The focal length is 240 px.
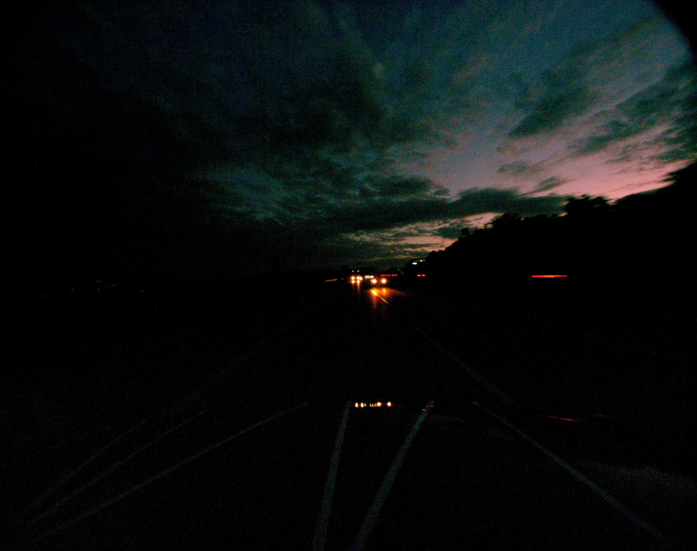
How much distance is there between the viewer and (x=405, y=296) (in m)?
17.7

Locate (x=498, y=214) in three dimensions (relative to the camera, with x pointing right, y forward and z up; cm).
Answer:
(3773, 6197, 1601)

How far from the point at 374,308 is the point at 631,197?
5522 centimetres

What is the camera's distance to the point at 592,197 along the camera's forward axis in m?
40.4

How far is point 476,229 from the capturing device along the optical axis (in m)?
77.6

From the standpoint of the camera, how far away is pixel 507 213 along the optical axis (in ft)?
203

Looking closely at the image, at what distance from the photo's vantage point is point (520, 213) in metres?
59.3

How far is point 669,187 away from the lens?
27.5 m

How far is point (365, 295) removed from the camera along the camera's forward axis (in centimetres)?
1969

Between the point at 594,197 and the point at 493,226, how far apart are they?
74.4 ft

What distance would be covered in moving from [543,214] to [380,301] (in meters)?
57.4

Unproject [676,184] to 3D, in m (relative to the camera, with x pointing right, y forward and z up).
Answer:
(35.00, 26.23, 10.07)

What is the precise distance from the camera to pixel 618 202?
41.7 metres

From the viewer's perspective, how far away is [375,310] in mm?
11529

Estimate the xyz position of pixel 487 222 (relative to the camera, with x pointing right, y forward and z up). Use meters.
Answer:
(36.39, 64.70, 14.76)
